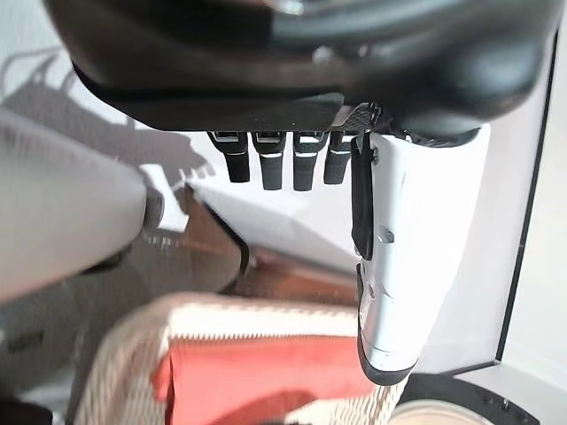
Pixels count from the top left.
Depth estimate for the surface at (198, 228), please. About 57.0 cm.
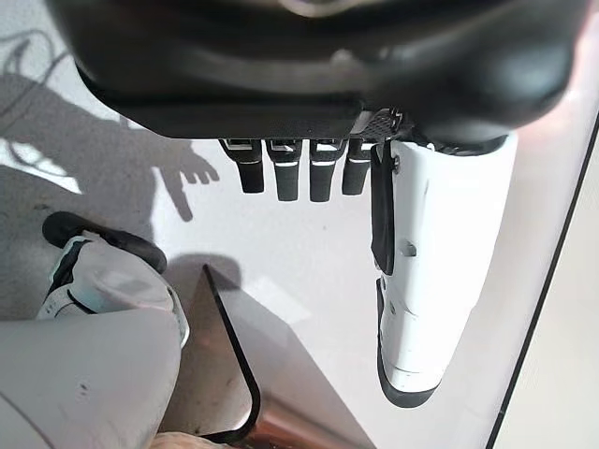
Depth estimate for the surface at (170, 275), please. About 55.7 cm.
